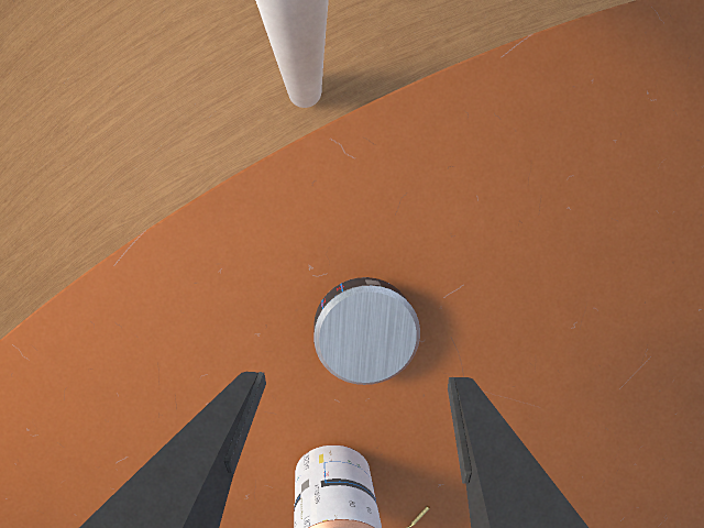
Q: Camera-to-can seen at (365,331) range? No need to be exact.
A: The camera is 33 cm from the can seen at (365,331).
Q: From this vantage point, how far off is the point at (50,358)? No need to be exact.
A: Depth: 34 cm.
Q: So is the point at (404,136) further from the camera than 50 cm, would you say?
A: no
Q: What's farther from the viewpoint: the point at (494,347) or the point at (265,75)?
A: That's the point at (265,75).
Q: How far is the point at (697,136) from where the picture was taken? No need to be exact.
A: Depth: 35 cm.
